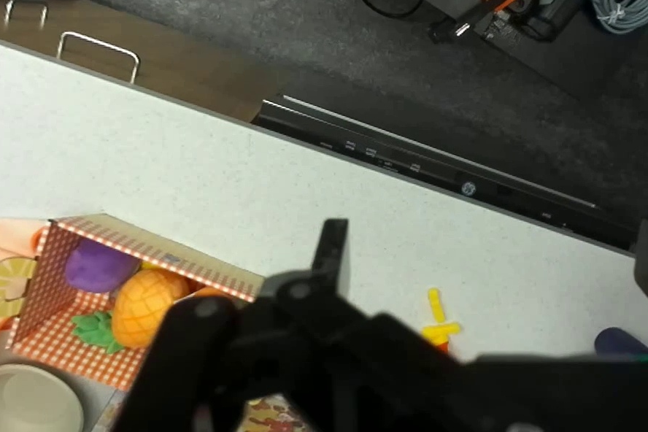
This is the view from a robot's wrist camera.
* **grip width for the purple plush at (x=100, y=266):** 7.1 centimeters
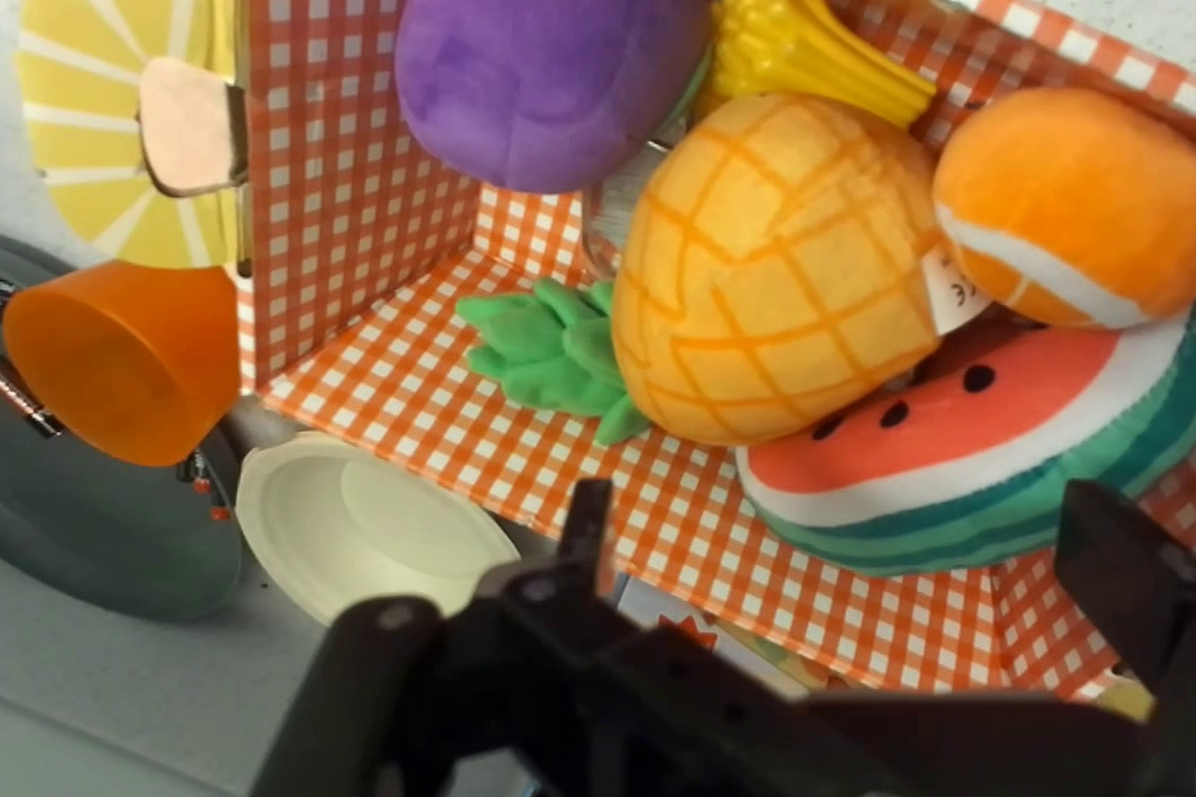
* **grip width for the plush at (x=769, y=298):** 6.9 centimeters
